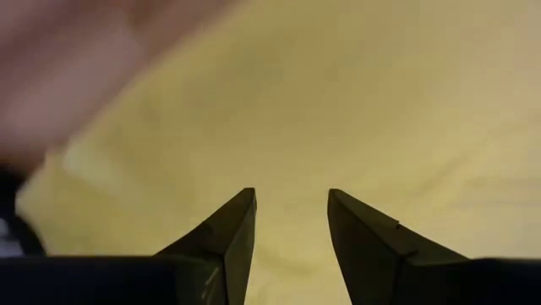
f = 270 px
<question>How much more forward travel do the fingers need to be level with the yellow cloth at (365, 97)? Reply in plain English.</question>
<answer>To be level with the yellow cloth at (365, 97), the gripper must still advance 3.8 centimetres.</answer>
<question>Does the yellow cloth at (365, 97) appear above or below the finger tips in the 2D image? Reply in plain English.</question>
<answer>The yellow cloth at (365, 97) appears above the finger tips in the 2D image.</answer>
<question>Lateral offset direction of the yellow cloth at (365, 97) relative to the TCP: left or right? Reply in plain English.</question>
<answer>To center on the yellow cloth at (365, 97), the arm must translate right.</answer>
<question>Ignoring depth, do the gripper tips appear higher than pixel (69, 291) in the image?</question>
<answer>Yes.</answer>
